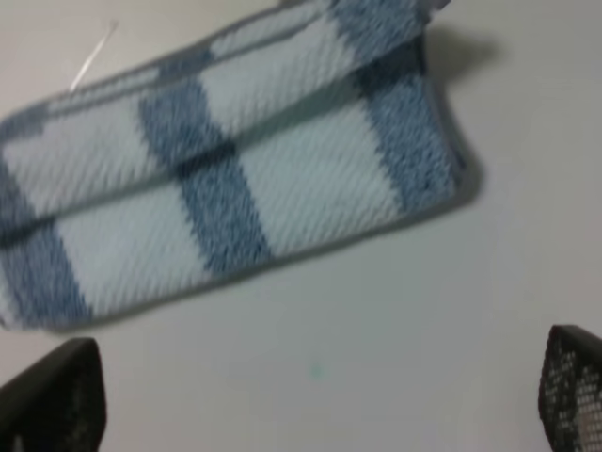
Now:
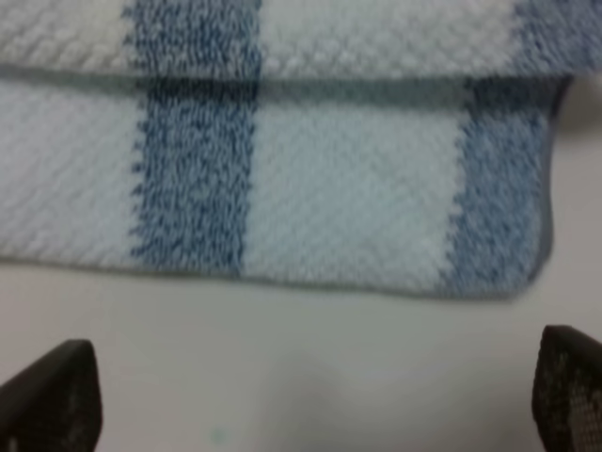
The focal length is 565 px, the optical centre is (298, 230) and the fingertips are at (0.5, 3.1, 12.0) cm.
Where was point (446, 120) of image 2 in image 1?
[352, 109]
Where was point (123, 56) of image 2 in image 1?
[151, 162]
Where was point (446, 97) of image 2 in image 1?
[344, 97]
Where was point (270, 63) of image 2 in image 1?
[224, 129]
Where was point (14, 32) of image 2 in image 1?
[94, 176]
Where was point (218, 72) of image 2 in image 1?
[201, 146]
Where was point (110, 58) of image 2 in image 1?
[145, 167]
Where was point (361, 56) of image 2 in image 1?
[268, 100]
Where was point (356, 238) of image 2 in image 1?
[329, 202]
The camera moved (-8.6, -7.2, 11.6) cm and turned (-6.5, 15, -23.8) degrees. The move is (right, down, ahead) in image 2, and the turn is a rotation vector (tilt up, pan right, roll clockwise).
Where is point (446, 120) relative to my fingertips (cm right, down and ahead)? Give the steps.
In image 1: (352, 109)
Lens distortion: small
With the camera's turn undone = (352, 109) rotated by (6.5, -15, 23.8) degrees = (266, 44)
Parallax in x = 266 − 446 = -180 px
Pixels from centre = 266 − 298 = -32 px
Depth = (focal length × move right − pixels from centre × move ahead) / parallax = (565 × (-8.6) − (-32) × 11.6) / (-180) = (-4859 − (-371.2)) / (-180) = -4487.8 / (-180) = 24.9 cm
Right of the camera = (x − centre x) × depth / focal length = (446 − 298) × 24.9 / 565 = 6.5 cm
Down from the camera = (y − centre y) × depth / focal length = (120 − 230) × 24.9 / 565 = -4.8 cm
From the fingertips = (right, down, depth) − fingertips = (6.5, -4.8, 24.9) − (0.5, 3.1, 12.0) = (6.0, -7.9, 12.9) cm
Between the fingers? no
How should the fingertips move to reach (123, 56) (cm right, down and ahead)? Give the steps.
In image 1: (151, 162)
Lens distortion: small
With the camera's turn undone = (151, 162) rotated by (6.5, -15, 23.8) degrees = (37, -8)
Parallax in x = 37 − 123 = -86 px
Pixels from centre = 37 − 298 = -261 px
Depth = (focal length × move right − pixels from centre × move ahead) / parallax = (565 × (-8.6) − (-261) × 11.6) / (-86) = (-4859 − (-3027.6)) / (-86) = -1831.4 / (-86) = 21.3 cm
Right of the camera = (x − centre x) × depth / focal length = (123 − 298) × 21.3 / 565 = -6.6 cm
Down from the camera = (y − centre y) × depth / focal length = (56 − 230) × 21.3 / 565 = -6.6 cm
From the fingertips = (right, down, depth) − fingertips = (-6.6, -6.6, 21.3) − (0.5, 3.1, 12.0) = (-7.1, -9.7, 9.3) cm
Between the fingers? no
